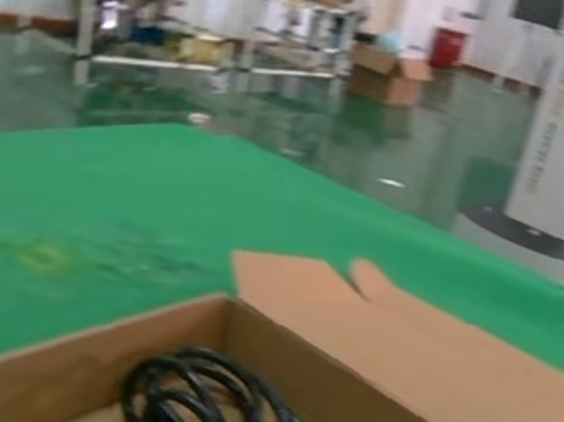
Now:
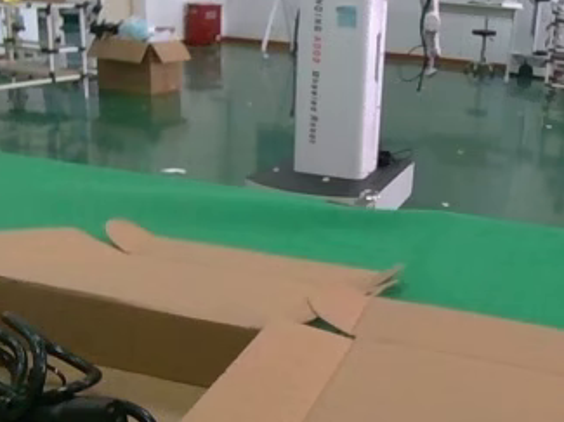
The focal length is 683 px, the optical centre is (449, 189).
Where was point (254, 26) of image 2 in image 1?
[493, 60]
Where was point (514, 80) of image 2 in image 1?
out of view
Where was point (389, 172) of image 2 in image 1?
out of view
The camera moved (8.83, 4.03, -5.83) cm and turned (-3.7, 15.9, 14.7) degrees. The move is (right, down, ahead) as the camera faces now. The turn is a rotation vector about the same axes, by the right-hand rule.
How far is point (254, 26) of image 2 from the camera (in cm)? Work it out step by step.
Match in image 1: (493, 60)
Lens distortion: small
With the camera's turn undone = (493, 60) rotated by (3.7, -15.9, -14.7) degrees = (260, 27)
Disparity in x = 260 - 254 = 6 px, too small to triangulate
Depth by eye ≈ 712.4 cm
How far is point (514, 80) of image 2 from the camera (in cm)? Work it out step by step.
Match in image 1: out of view, so can't triangulate
Depth by eye ≈ 647.2 cm
